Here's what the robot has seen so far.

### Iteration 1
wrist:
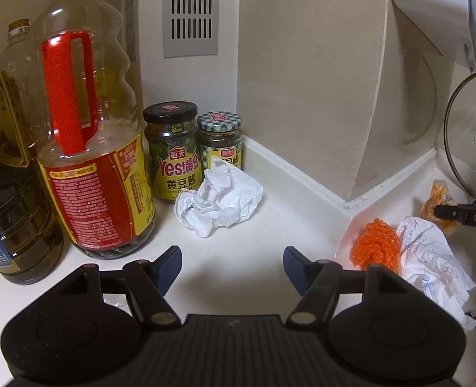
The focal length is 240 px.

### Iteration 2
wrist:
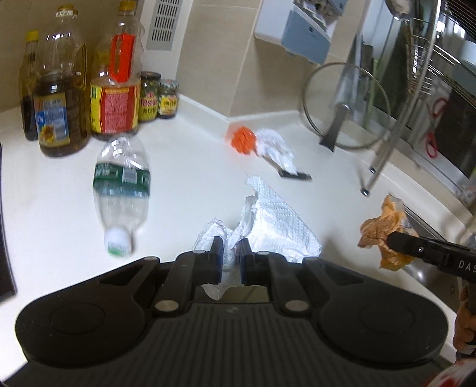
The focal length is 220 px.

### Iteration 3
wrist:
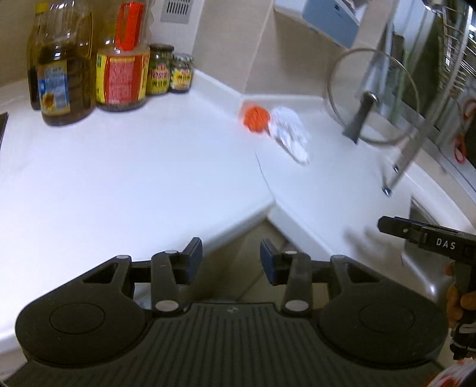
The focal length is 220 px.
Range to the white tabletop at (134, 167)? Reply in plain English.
I'd estimate 29.1 cm.
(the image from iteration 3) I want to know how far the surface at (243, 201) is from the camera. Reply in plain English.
Close to 29.9 cm.
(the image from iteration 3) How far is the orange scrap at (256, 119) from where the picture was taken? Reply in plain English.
Estimated at 44.4 cm.
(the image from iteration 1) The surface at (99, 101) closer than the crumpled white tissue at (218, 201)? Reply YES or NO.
YES
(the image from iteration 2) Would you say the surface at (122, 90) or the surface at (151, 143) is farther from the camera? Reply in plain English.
The surface at (151, 143) is further.
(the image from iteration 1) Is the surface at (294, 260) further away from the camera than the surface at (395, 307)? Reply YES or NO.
YES
